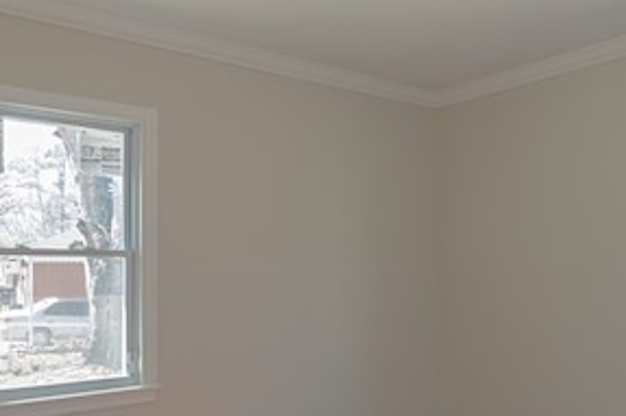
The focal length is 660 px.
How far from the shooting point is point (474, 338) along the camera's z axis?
4.60 meters

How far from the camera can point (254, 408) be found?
391cm

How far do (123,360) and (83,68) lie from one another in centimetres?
154

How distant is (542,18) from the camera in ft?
11.6

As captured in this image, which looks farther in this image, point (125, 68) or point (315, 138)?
point (315, 138)

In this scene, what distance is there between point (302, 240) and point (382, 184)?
0.83 m

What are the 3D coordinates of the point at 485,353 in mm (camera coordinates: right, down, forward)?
(1217, 1035, 4511)

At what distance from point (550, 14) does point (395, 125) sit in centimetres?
154

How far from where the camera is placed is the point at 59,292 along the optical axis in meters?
3.35

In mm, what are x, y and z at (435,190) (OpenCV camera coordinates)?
(933, -118, 4992)

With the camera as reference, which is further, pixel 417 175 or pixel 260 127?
pixel 417 175

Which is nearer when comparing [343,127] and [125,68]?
[125,68]

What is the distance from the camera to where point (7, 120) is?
3.30 m

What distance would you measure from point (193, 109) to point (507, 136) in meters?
2.11

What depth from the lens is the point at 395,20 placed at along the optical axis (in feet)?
11.7

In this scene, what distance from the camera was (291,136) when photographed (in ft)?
13.9

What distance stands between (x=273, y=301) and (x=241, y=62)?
4.78 ft

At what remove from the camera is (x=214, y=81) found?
3941 mm

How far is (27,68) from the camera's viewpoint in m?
3.31

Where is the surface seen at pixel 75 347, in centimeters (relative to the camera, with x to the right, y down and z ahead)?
(-122, 73, 338)

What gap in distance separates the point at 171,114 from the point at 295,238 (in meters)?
1.08
